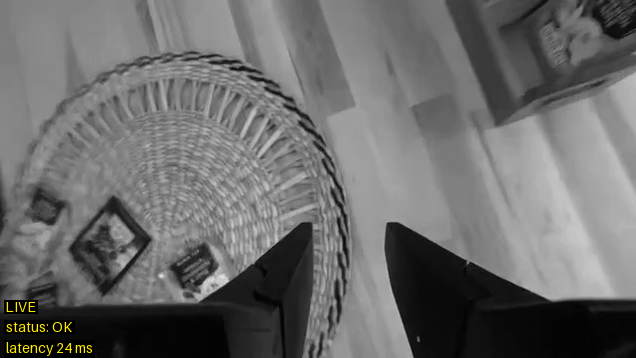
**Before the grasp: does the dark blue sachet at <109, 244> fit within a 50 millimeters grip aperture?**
nope

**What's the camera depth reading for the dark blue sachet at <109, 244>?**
315 millimeters

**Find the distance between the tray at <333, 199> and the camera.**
283 millimeters

